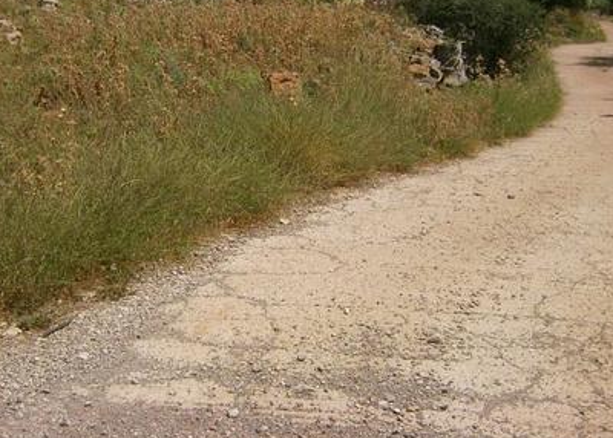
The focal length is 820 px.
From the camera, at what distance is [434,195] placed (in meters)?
6.88

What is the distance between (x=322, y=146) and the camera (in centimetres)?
698

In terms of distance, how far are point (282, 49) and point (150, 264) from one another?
4465mm

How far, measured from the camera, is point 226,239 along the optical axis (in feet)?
17.7

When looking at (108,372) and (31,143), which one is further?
(31,143)

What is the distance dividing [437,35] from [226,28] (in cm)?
502

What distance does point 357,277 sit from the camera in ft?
15.9

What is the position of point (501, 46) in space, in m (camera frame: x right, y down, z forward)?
(3.35, -2.97, 14.09)

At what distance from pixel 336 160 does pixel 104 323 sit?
340 centimetres

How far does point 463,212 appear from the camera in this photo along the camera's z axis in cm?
638

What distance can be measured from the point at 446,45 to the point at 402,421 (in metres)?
9.58

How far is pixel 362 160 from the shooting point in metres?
7.32

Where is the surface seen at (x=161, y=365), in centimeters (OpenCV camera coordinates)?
(-65, 65, 370)

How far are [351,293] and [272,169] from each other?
2.09 meters

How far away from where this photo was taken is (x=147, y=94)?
671cm

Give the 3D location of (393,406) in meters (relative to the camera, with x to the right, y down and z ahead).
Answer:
(0.35, 0.76, 3.43)

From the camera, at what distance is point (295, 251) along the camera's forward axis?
5262 mm

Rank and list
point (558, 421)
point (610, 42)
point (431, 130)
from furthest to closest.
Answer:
point (610, 42), point (431, 130), point (558, 421)

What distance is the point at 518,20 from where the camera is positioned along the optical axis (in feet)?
45.5

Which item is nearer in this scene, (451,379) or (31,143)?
(451,379)

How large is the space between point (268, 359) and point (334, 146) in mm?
3600

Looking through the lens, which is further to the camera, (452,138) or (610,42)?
(610,42)

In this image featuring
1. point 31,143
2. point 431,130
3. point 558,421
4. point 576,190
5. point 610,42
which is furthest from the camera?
point 610,42
